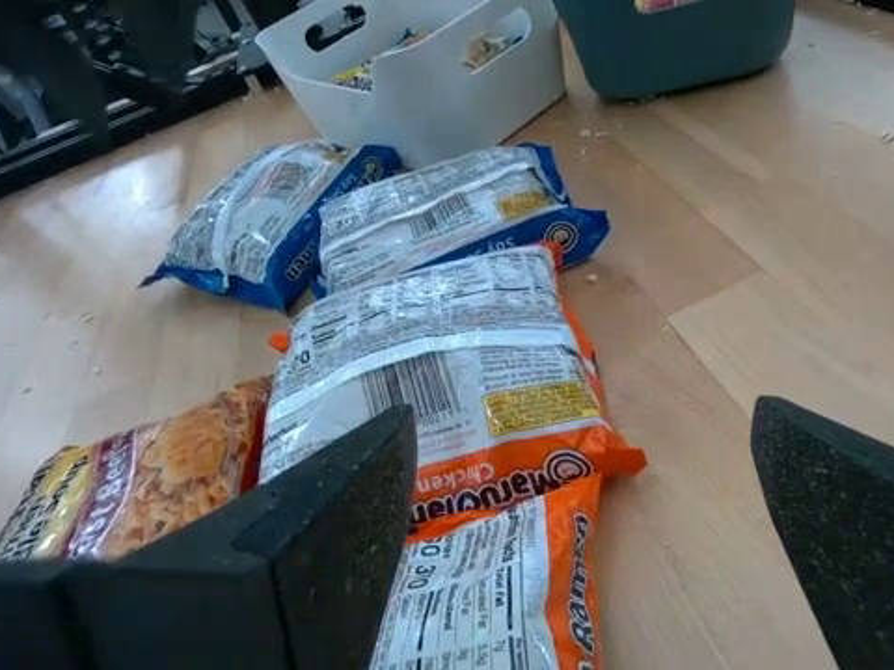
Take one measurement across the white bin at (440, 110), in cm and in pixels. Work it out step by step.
Real size ≈ 18.6 cm
Edges: (285, 83), (563, 83)
Size in the image = 563 − 285 = 278 px
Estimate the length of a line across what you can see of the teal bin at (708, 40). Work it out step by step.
Real size ≈ 12.5 cm
Edges: (576, 49), (783, 49)
Size in the image = 783 − 576 = 207 px
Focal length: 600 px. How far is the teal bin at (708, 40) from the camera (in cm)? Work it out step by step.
Distance = focal length × real size ÷ size in the image = 600 × 12.5 ÷ 207 = 36.2 cm
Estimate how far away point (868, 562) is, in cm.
7.3
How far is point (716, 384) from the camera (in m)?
0.225
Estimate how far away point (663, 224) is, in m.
0.296
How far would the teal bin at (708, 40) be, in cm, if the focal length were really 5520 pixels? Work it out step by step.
Distance = focal length × real size ÷ size in the image = 5520 × 12.5 ÷ 207 = 333.3 cm
